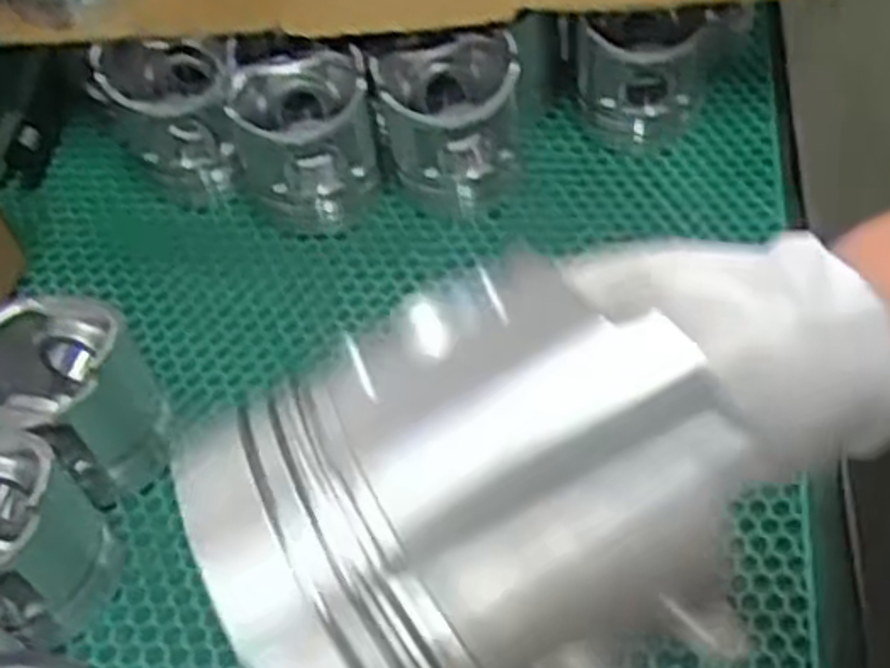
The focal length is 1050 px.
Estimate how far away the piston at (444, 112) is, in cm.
66.5
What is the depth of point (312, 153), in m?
0.614
